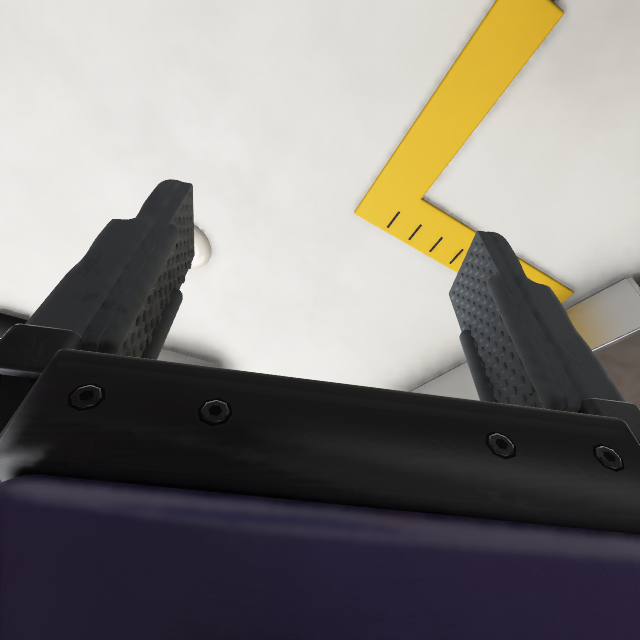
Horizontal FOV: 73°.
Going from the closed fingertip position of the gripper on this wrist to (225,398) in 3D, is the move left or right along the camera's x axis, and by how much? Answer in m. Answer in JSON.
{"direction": "left", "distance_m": 0.018}

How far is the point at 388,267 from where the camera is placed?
1.290 ft

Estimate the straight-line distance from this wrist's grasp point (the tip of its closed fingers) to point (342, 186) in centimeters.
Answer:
21.4

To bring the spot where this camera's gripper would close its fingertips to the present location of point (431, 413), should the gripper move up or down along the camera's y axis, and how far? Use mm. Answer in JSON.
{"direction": "down", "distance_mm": 42}

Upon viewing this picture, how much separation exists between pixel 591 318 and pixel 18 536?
1.379ft

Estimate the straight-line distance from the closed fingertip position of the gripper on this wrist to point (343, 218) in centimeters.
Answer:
22.4

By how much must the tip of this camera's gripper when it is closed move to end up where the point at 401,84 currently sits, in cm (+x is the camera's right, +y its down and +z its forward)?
(5.2, -13.6, 14.6)

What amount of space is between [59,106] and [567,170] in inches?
15.34

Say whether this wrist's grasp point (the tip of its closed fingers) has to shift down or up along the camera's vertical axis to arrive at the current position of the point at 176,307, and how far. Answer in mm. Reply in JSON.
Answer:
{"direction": "down", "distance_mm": 23}

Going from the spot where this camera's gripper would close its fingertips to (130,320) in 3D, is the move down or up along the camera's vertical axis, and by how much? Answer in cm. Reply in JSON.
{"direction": "down", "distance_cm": 2.7}

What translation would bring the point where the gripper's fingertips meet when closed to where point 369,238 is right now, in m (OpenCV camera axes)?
(0.039, -0.044, 0.225)

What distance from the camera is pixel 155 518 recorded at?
4.9 cm

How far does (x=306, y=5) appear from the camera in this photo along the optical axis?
0.275m

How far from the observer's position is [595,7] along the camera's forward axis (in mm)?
261

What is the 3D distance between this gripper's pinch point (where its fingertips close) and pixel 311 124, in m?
0.207

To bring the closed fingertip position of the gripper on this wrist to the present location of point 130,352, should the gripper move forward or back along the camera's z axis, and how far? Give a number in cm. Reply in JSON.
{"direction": "back", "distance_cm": 5.2}

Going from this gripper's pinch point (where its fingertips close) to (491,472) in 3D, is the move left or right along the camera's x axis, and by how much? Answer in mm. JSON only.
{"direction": "right", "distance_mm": 20}

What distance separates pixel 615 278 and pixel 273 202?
30.5 centimetres

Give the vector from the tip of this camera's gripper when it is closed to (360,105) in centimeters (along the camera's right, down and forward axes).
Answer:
(2.5, -12.7, 15.8)

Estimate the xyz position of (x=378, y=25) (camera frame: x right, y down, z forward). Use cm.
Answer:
(3.8, -19.0, 27.7)
